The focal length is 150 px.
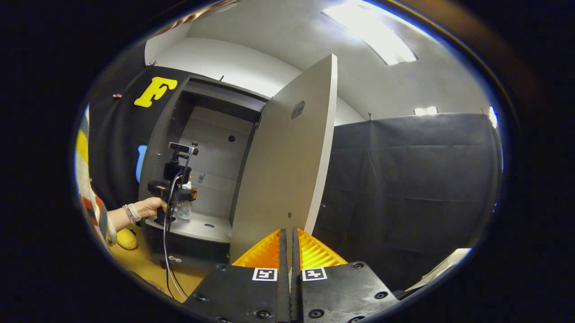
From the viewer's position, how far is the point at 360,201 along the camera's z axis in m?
0.950

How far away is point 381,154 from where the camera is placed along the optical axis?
929mm

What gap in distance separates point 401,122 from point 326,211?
1.059m

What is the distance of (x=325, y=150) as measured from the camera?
15.7 cm

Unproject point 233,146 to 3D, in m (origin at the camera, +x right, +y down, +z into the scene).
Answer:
(-0.295, -0.113, 0.727)

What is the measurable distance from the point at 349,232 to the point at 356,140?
86.8 cm

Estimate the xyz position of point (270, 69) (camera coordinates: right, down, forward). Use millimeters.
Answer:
(-224, -1339, 1396)

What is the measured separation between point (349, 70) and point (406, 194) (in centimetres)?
180.3

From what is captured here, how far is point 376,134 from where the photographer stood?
1002 mm

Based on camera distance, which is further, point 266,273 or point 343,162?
point 343,162

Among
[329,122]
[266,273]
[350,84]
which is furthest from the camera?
[350,84]

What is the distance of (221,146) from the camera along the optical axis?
695mm

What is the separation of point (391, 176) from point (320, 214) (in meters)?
0.685

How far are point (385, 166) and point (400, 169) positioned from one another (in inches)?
4.78

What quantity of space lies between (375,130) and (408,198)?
677 mm

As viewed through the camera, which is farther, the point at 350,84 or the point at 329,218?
the point at 350,84

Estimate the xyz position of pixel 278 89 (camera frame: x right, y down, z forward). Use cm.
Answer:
(-11.9, -101.6, 147.6)

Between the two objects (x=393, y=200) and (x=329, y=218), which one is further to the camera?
(x=329, y=218)

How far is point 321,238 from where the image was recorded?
3.470ft

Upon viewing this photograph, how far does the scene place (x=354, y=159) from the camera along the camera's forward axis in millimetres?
1112

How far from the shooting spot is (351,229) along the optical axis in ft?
2.973

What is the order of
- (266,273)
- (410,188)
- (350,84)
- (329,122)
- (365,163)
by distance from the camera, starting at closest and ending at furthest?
(266,273), (329,122), (410,188), (365,163), (350,84)

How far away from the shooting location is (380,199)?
82.9 centimetres
